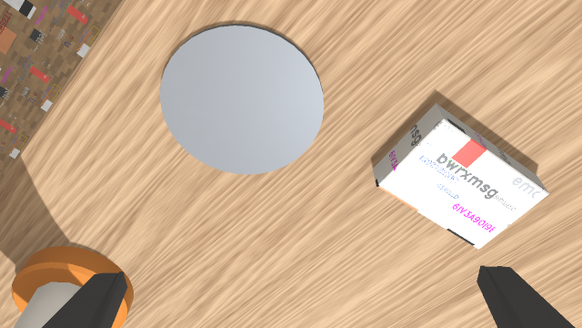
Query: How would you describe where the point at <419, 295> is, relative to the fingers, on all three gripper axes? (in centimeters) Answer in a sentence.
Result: It needs 10.1 cm right, 21.0 cm down and 19.3 cm forward.
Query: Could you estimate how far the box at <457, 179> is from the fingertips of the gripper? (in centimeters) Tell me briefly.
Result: Close to 21.0 cm.
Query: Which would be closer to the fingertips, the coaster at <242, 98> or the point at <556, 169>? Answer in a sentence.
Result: I'd say the coaster.
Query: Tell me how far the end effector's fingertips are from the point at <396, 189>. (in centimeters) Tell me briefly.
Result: Estimated at 20.0 cm.
